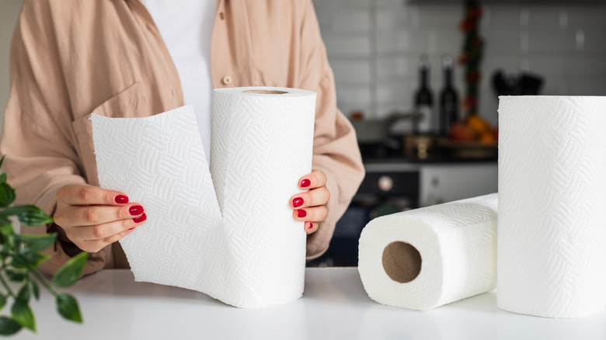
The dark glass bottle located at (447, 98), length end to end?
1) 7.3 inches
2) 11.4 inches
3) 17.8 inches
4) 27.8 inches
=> 2
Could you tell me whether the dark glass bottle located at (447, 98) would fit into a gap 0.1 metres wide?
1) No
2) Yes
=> 2
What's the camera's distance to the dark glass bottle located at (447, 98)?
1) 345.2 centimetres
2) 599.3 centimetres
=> 1
